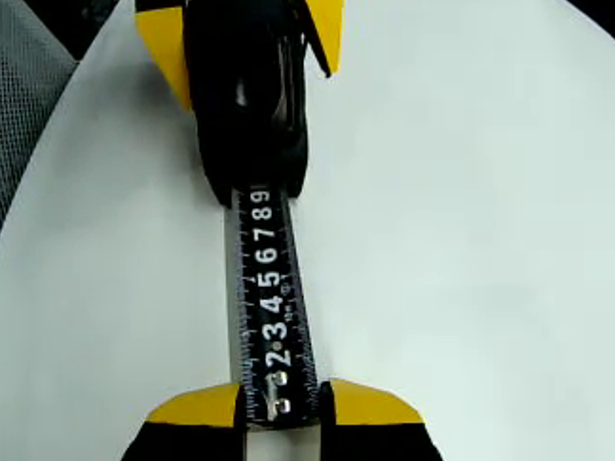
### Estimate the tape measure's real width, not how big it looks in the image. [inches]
0.9 inches

